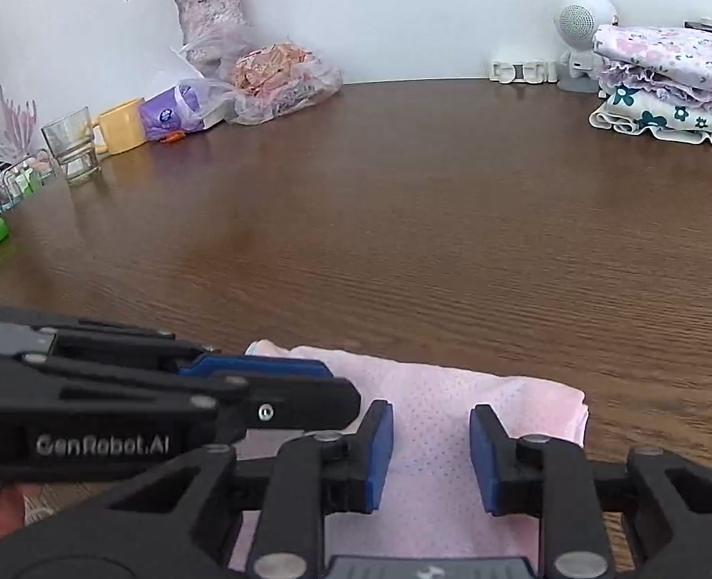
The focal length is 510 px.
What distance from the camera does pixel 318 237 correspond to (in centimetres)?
36.3

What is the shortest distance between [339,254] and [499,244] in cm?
10.3

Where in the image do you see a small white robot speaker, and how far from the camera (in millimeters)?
[582, 24], 522 millimeters

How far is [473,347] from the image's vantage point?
23.3cm

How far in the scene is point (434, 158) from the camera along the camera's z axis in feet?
1.475

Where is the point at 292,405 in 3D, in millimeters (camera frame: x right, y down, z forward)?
(-19, 34, 151)

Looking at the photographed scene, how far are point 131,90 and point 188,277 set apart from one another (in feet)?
3.982

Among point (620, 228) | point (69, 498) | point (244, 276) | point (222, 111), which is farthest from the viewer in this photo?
point (222, 111)

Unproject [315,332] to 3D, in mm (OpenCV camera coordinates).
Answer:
(-22, 22, 272)

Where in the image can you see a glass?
[71, 142]

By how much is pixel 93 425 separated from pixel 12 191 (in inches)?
83.57

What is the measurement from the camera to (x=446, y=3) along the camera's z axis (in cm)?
68.2

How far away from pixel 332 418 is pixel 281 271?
0.187 m

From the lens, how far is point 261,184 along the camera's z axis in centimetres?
48.5

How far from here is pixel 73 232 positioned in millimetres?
526

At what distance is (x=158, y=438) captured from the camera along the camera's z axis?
0.115m

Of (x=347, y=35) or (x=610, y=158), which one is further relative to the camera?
(x=347, y=35)

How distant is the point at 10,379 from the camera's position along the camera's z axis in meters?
0.106

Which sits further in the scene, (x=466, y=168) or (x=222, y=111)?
(x=222, y=111)
